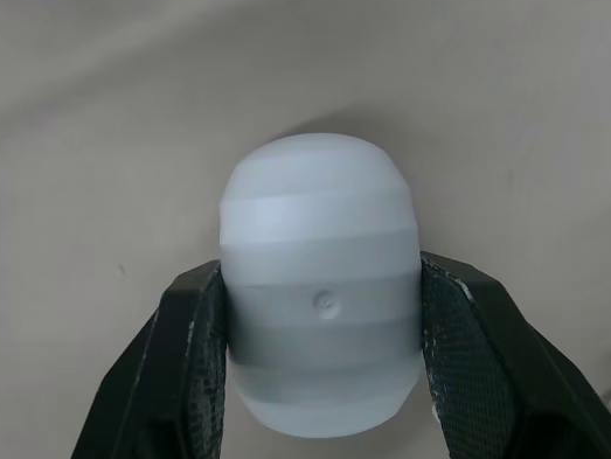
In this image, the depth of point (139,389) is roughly 63 mm.
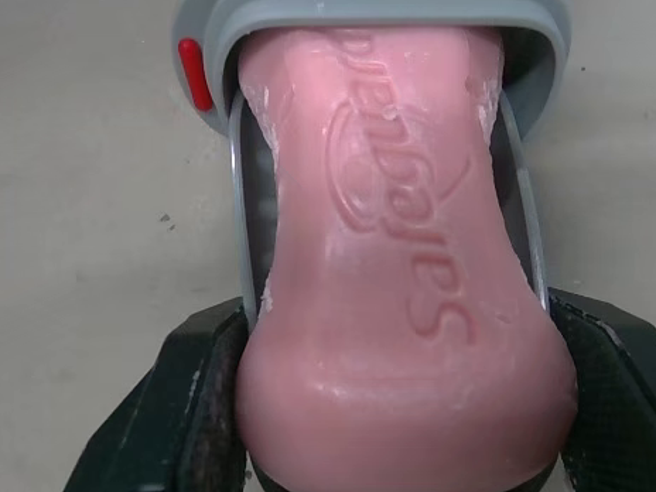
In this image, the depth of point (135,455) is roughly 61 mm.
